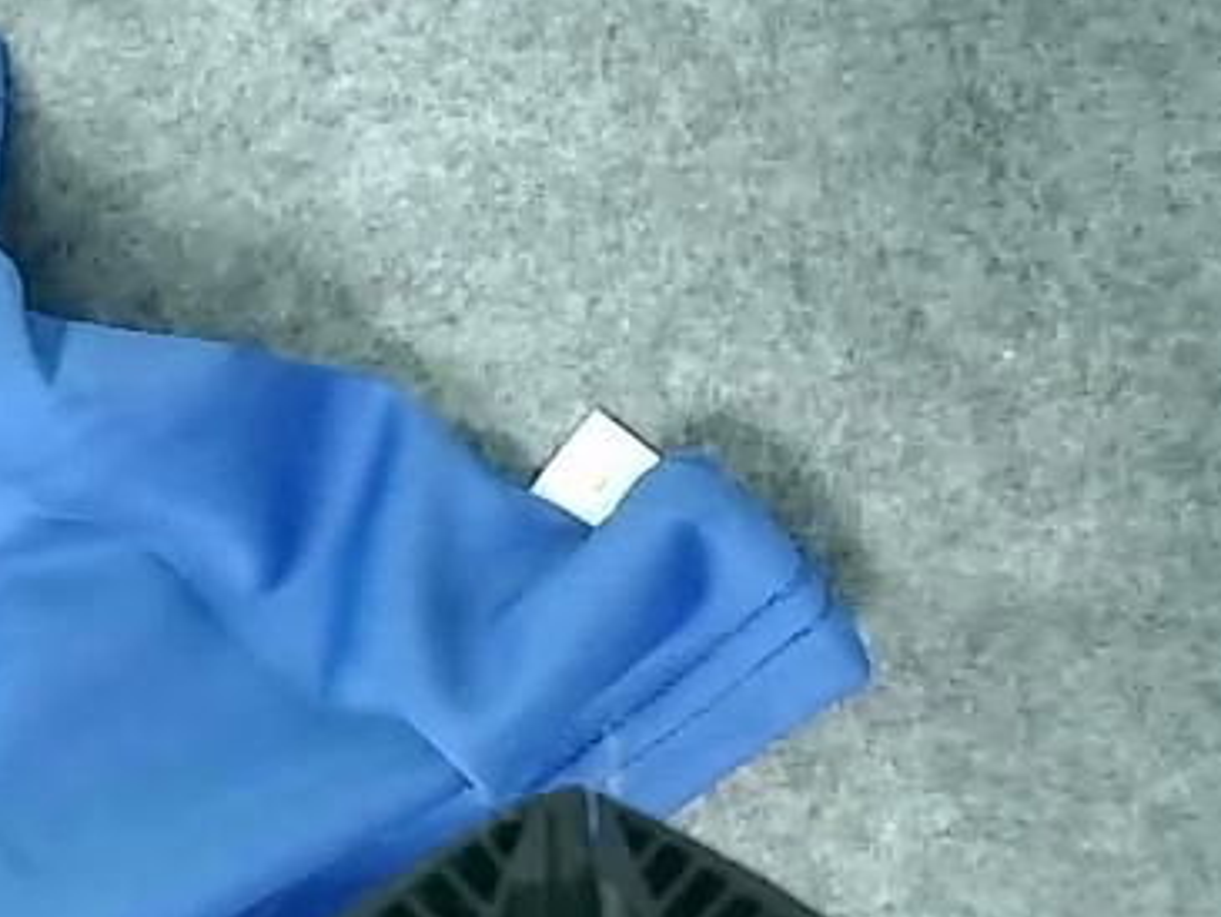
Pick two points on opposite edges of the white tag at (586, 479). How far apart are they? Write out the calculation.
Physical span: about 1.6 cm
Endpoints: (562, 509), (629, 430)
Apparent span = sqrt((629 - 562)^2 + (509 - 430)^2) = 104 px
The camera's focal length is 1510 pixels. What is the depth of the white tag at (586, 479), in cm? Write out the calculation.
Distance from the camera = focal length * physical span / apparent span = 1510 * 1.6 / 104 = 23.2 cm
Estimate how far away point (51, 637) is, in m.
0.215
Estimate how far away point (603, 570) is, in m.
0.217
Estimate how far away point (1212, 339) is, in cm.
22.8
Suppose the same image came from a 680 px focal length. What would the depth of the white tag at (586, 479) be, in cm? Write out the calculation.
Distance from the camera = focal length * physical span / apparent span = 680 * 1.6 / 104 = 10.5 cm
